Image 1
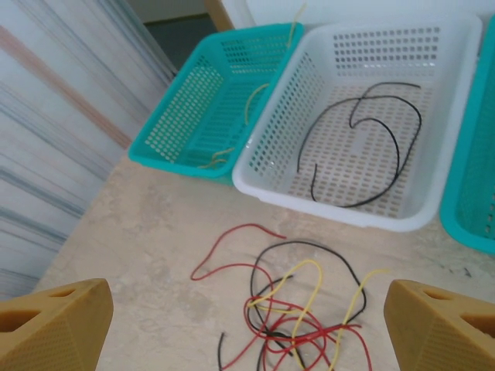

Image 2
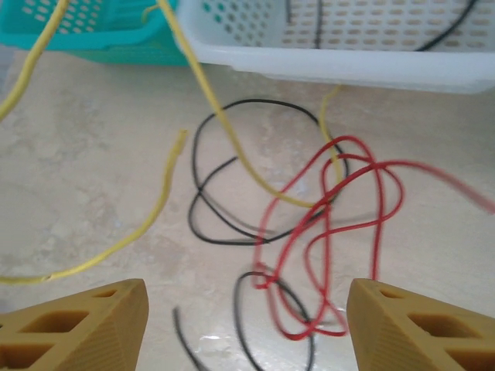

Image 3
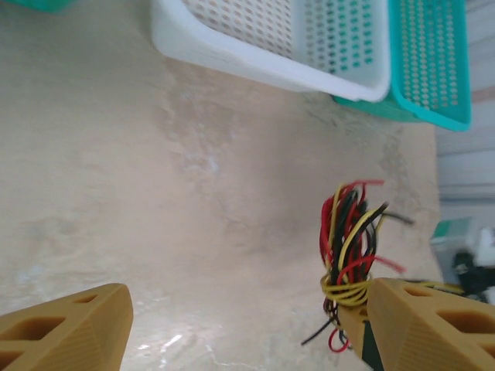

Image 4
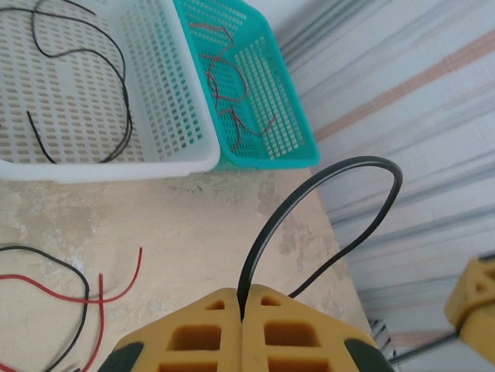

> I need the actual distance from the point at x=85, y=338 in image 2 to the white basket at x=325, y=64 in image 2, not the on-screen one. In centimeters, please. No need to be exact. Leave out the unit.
18
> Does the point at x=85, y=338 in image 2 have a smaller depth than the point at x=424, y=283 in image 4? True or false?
true
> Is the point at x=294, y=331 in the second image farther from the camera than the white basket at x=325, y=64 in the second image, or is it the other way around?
point at x=294, y=331 in the second image
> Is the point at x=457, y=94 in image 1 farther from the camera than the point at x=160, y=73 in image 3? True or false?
true
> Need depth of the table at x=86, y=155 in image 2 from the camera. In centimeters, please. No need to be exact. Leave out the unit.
40
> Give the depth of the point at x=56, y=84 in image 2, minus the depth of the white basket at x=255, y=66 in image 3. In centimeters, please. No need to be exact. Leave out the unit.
24
